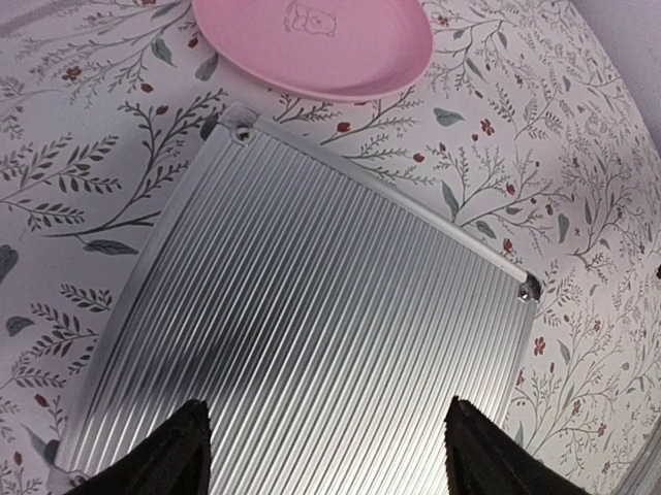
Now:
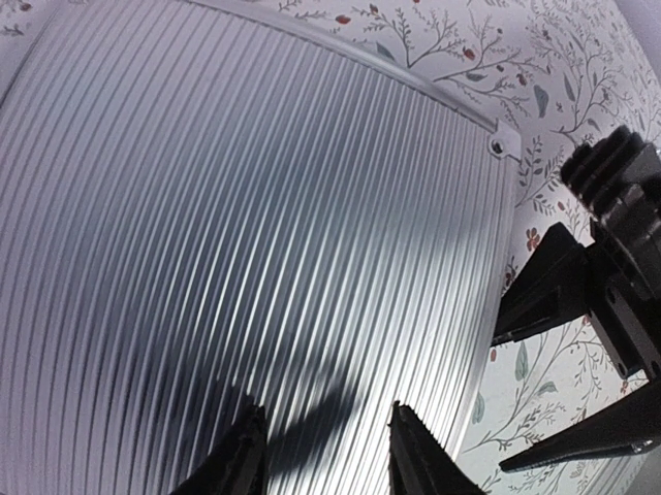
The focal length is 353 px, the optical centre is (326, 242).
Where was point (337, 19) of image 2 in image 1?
[414, 157]
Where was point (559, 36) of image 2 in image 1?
[586, 162]
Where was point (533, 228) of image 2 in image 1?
[541, 337]
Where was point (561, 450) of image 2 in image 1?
moved
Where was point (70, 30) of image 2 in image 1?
[235, 169]
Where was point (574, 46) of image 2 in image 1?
[598, 170]
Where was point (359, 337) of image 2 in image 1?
[421, 421]
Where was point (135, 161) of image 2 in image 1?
[296, 297]
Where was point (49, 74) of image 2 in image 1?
[220, 208]
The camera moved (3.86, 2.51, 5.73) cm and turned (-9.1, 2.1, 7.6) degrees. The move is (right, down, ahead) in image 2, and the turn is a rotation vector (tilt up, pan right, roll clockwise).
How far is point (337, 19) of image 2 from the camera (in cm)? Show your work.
Same point in image 1: (414, 157)
Lens distortion: too large to triangulate
Depth by eye ≈ 18.5 cm
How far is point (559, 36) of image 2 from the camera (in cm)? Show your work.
Same point in image 1: (586, 162)
Lens distortion: too large to triangulate
Depth by eye ≈ 26.4 cm
